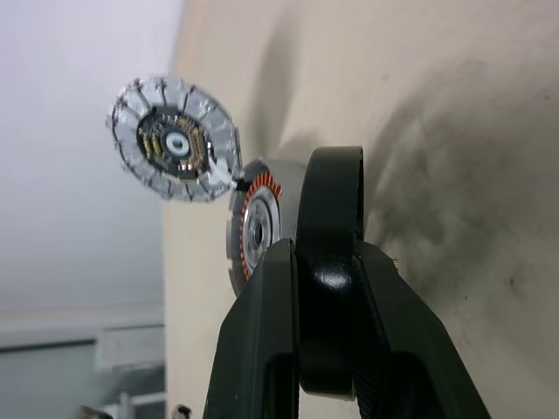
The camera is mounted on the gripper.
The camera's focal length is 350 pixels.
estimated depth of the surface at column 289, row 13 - 243 mm.
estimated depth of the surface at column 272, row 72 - 266 mm.
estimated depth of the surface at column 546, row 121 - 94 mm.
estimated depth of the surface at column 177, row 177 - 251 mm.
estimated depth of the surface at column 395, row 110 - 148 mm.
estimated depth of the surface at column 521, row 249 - 100 mm.
